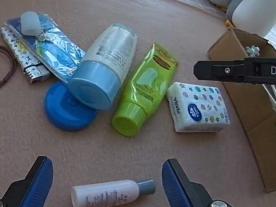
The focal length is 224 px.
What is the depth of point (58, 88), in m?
0.20
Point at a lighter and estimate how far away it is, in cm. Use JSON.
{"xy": [26, 60], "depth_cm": 21.1}
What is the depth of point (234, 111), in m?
0.30
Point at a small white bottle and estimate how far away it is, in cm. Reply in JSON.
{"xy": [106, 194], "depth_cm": 16.4}
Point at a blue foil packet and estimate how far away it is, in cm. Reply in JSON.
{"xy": [56, 49], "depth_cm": 23.0}
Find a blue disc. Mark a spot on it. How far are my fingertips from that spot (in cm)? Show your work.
Where the fingertips would meet: at (107, 160), depth ≈ 13.1 cm
Blue disc: at (66, 108), depth ≈ 19.6 cm
Ahead = object depth − fingertip depth = 19.6 − 13.1 = 6.5 cm
Right of the fingertips ≈ -3.6 cm
Down from the fingertips ≈ -2.8 cm
Straight-line distance = √(ahead² + right² + down²) = √(6.5² + (-3.6)² + (-2.8)²) = 7.9 cm
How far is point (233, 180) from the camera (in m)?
0.24
